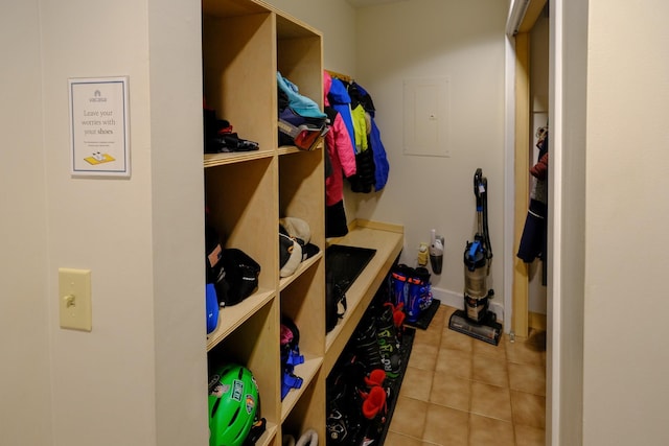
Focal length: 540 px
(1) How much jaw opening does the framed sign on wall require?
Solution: 11 centimeters
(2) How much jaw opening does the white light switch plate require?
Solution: 6 centimeters
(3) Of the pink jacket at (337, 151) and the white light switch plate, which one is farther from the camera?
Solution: the pink jacket
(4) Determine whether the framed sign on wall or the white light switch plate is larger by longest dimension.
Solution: the framed sign on wall
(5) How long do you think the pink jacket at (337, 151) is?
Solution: 60 centimeters
